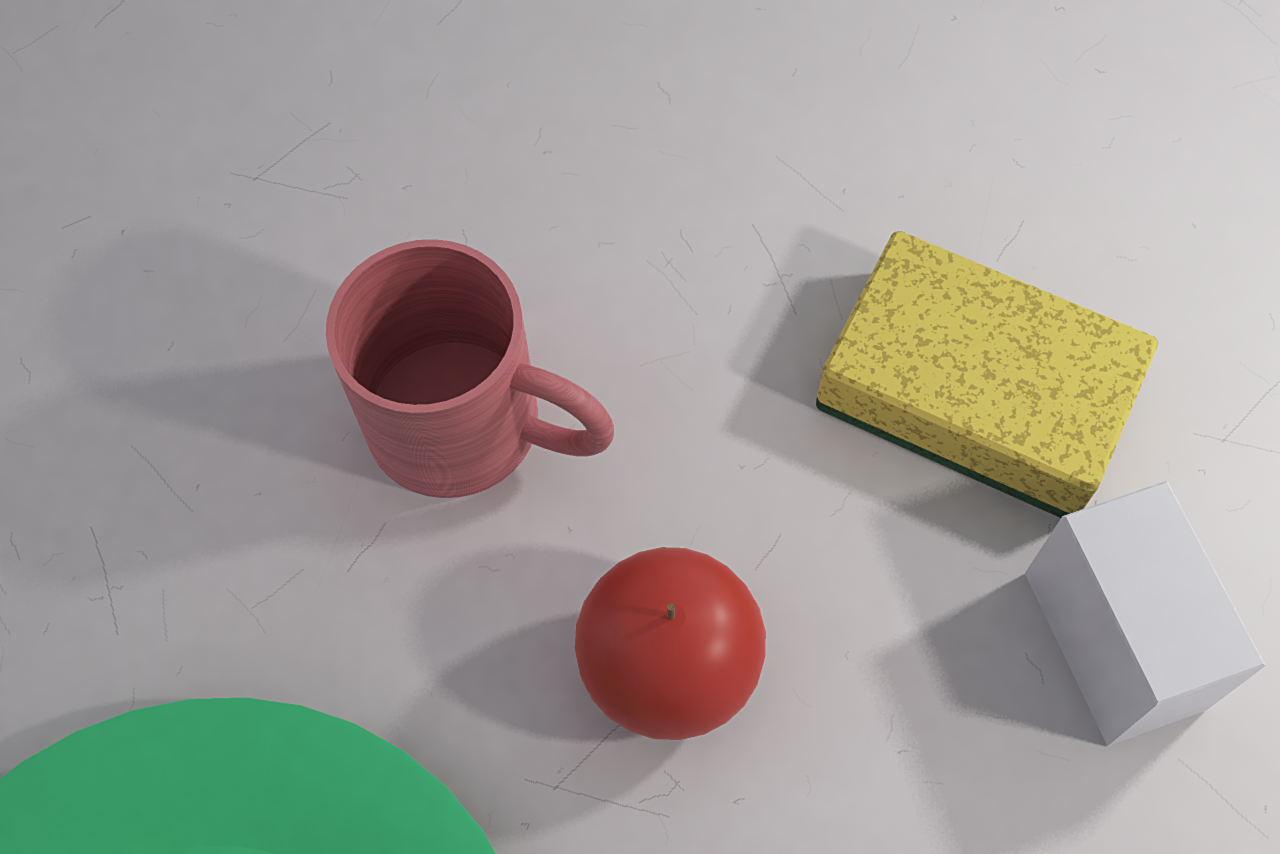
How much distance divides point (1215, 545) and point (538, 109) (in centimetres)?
33.3

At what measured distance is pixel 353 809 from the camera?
21.02 inches

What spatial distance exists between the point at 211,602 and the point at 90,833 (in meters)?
0.092

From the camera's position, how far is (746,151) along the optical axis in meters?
0.660

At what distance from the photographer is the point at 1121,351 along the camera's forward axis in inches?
22.83

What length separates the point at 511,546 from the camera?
0.586 metres

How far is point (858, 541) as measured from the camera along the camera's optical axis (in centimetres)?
58.5

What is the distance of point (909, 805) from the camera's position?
54.4 centimetres

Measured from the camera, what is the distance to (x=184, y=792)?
21.20 inches

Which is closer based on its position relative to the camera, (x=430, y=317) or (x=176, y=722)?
(x=176, y=722)

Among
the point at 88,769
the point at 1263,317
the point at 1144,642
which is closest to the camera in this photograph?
the point at 1144,642

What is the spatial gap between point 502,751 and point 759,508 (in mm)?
134

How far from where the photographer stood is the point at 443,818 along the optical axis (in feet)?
1.732

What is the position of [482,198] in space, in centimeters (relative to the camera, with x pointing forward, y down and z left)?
(65.1, -9.7, 6.7)

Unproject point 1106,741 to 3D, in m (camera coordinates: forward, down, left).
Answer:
(0.550, 0.113, -0.168)

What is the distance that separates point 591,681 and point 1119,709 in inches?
7.19

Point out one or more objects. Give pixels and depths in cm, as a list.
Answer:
- sponge (986, 375): 57.6 cm

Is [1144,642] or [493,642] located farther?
[493,642]
